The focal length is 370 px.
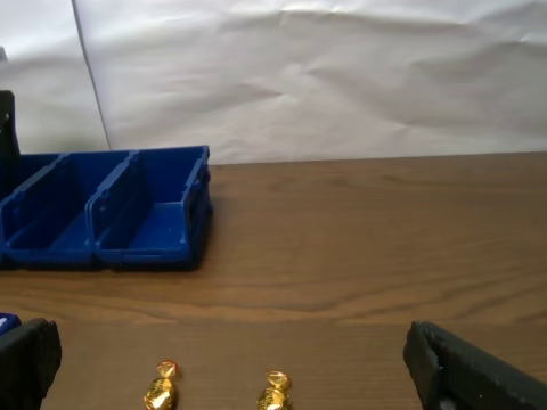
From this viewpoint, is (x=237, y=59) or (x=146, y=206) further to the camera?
(x=237, y=59)

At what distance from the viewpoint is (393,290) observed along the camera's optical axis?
35.2cm

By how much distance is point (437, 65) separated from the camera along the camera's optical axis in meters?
0.554

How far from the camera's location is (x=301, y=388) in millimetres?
266

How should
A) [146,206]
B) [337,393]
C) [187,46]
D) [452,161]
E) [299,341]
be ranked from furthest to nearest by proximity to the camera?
[452,161]
[187,46]
[146,206]
[299,341]
[337,393]

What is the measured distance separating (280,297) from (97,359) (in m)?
0.164

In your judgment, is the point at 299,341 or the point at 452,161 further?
the point at 452,161

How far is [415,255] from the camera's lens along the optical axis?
39.7 cm

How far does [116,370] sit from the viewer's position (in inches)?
10.91

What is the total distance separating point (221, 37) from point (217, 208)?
24.7 centimetres

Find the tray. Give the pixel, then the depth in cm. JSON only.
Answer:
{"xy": [154, 228], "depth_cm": 44.9}

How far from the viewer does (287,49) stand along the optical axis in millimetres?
538

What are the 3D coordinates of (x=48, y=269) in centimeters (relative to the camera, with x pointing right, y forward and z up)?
(-24.7, 38.4, -7.1)

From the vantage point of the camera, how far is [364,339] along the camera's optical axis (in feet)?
0.995

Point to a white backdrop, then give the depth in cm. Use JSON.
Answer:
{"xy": [351, 68], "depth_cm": 55.4}

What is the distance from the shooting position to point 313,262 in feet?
1.282

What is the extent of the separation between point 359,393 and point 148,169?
35.7 centimetres

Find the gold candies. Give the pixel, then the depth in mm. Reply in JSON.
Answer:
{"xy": [161, 387], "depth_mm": 252}

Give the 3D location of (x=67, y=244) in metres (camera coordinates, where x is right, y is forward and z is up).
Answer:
(-0.243, 0.418, -0.047)

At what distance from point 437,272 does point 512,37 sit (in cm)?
37.4
